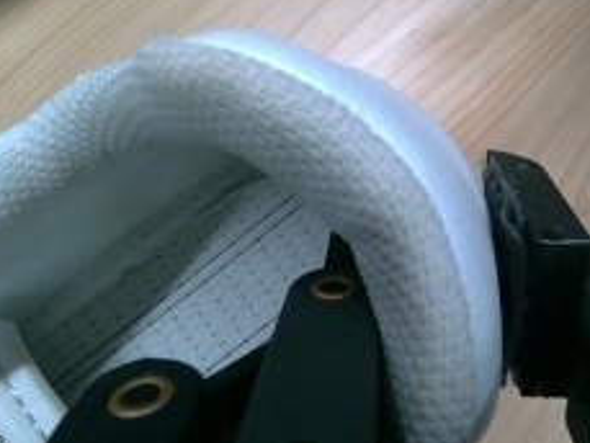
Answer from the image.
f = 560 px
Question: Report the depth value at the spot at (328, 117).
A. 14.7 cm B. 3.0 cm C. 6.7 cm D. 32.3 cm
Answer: C

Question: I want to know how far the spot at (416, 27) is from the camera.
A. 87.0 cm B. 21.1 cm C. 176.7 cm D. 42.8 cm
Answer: B

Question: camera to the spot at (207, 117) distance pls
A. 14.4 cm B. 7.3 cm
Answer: B

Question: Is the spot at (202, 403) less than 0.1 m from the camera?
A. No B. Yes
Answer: B

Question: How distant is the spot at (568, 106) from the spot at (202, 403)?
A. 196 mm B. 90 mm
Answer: A

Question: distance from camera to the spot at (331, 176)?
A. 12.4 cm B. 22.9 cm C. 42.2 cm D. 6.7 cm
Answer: D

